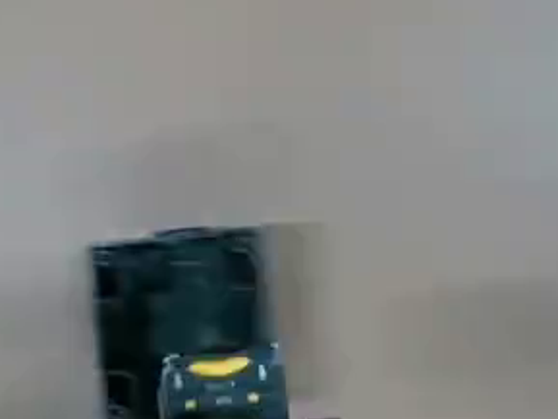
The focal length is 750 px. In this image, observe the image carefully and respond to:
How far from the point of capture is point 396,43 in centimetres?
32.3

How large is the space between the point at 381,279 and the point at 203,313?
78 mm

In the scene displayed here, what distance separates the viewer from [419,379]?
1.066ft

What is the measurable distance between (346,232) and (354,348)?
5.0 centimetres

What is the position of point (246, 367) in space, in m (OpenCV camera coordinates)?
(-0.007, 0.034, 0.164)

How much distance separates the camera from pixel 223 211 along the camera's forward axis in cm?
33.1

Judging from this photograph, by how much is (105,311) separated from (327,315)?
9.5 cm

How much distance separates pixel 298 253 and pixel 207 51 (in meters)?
0.098

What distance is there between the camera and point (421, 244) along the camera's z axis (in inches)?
12.75

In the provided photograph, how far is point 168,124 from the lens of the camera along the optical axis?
1.092 feet

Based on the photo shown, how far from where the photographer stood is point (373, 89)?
324 mm

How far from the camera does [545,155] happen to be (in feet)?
1.045

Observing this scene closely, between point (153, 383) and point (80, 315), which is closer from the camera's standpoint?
point (153, 383)

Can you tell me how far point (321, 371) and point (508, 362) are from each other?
80mm

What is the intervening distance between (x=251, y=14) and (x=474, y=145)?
0.113 metres

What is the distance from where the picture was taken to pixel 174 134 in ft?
1.091

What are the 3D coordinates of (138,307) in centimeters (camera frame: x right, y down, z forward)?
(-5.8, 4.0, 31.0)

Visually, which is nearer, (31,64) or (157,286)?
(157,286)

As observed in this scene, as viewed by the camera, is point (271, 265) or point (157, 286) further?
point (271, 265)

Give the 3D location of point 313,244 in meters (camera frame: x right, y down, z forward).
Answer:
(0.015, 0.015, 0.328)

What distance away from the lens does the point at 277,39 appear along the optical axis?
0.328 m
